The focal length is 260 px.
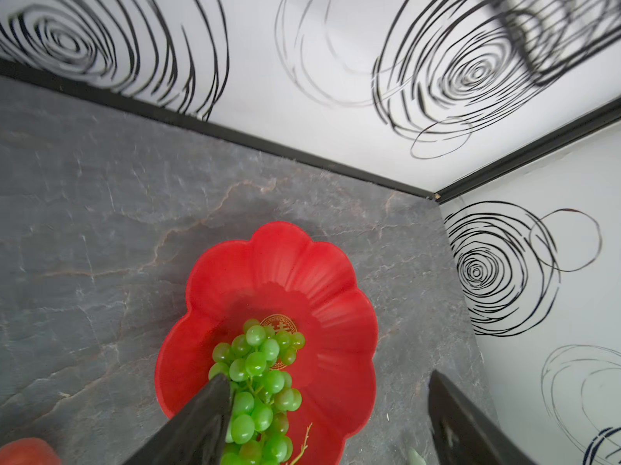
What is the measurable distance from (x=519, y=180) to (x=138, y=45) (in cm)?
74.0

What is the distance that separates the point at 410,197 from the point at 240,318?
1.548ft

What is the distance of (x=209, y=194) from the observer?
1.107 feet

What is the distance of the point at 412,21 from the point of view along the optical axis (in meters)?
0.30

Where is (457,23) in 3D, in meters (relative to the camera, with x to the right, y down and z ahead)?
(0.182, -0.241, 0.310)

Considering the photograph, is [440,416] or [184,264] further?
[184,264]

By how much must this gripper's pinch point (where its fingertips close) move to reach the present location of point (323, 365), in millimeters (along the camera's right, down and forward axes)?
(12, 112, 248)

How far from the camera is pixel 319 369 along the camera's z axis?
0.34 m

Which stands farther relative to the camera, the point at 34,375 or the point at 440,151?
the point at 440,151

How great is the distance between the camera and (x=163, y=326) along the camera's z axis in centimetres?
26.9

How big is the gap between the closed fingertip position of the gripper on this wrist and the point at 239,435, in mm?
163

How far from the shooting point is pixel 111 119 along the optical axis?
305mm

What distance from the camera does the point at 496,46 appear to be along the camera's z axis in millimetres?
340

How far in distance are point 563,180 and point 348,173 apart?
1.510 feet

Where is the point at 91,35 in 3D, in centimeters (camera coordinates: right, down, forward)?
(-22.3, -18.9, 28.8)

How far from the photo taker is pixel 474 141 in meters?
0.53

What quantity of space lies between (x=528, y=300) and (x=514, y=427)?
0.27 meters

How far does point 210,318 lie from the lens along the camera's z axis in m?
0.27

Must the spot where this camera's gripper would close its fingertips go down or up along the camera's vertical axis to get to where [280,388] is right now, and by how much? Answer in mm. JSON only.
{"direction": "down", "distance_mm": 82}

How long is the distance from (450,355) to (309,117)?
503 mm

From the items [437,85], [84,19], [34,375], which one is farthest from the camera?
[437,85]

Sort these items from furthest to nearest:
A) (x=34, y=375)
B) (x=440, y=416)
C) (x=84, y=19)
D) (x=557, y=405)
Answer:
(x=557, y=405) → (x=84, y=19) → (x=34, y=375) → (x=440, y=416)

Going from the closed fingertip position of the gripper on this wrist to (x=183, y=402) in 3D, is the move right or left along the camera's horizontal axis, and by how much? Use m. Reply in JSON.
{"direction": "left", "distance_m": 0.110}

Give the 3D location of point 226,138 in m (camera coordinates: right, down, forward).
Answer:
(-0.117, -0.124, 0.382)

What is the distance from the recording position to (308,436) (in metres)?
0.28
